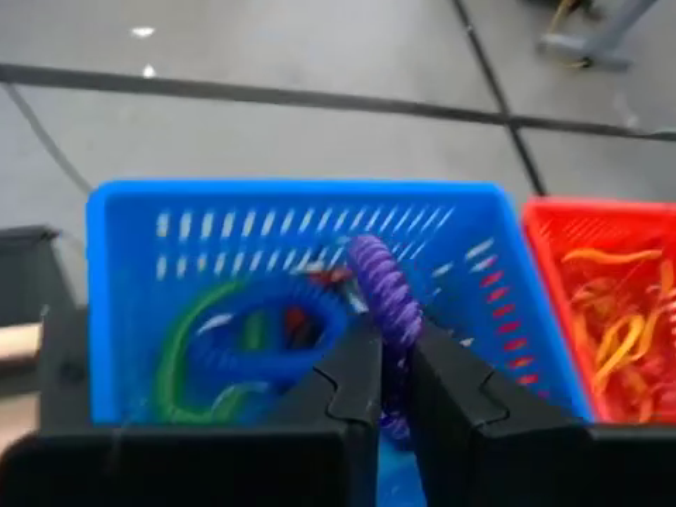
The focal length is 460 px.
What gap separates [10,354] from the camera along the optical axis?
0.257 m

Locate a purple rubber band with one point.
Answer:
(387, 288)

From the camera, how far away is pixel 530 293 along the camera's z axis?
175 millimetres

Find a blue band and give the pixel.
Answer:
(271, 331)

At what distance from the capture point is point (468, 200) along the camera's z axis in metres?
0.187

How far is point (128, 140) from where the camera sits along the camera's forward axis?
4.341 feet

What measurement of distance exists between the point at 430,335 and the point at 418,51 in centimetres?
214.3

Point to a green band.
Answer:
(179, 348)

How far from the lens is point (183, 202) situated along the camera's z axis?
0.464ft

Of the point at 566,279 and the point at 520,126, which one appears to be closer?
the point at 566,279

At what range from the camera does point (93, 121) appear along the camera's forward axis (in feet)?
4.296

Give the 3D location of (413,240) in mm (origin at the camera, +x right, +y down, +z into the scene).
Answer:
(34, -6, 205)

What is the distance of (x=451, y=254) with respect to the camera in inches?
8.15

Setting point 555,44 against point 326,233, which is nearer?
point 326,233

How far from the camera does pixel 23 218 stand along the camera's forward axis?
1129mm

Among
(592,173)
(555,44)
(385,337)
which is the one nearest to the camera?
(385,337)

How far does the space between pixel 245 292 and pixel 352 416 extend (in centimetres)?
12.9

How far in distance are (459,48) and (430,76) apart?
1.059ft

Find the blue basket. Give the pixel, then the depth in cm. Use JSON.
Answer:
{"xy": [149, 224], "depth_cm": 14.4}

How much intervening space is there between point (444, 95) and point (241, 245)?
194.2cm

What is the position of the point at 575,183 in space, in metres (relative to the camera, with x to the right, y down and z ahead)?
(1.050, -0.308, 1.983)
